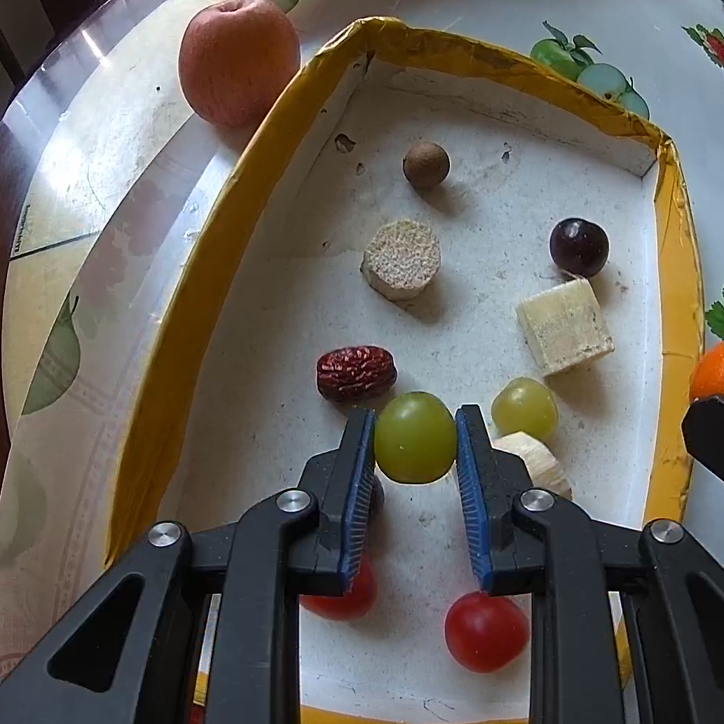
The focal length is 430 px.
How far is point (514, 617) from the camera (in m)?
0.119
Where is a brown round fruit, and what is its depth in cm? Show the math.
Pixel: (426, 165)
Edges: (409, 149), (442, 181)
Size in the image = sqrt((442 - 409)**2 + (181 - 149)**2) = 46 px
Physical size ~ 2.1 cm
Depth = focal length * physical size / size in the image = 430 * 2.1 / 46 = 19.6 cm
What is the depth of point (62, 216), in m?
0.213
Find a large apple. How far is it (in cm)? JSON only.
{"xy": [239, 59], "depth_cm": 17.0}
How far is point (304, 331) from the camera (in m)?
0.171
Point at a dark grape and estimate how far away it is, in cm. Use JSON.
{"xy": [579, 247], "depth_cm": 17.9}
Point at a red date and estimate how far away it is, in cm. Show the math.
Pixel: (356, 373)
Edges: (316, 382), (395, 364)
Size in the image = sqrt((395 - 316)**2 + (382 - 364)**2) = 81 px
Physical size ~ 2.9 cm
Depth = focal length * physical size / size in the image = 430 * 2.9 / 81 = 15.4 cm
